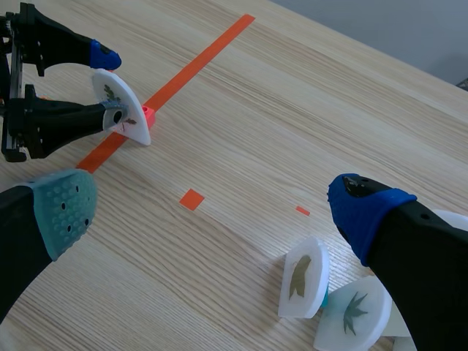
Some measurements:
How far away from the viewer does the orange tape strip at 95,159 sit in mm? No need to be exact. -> 313 mm
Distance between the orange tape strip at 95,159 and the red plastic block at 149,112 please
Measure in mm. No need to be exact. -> 78 mm
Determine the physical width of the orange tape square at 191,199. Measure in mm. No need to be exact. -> 19 mm
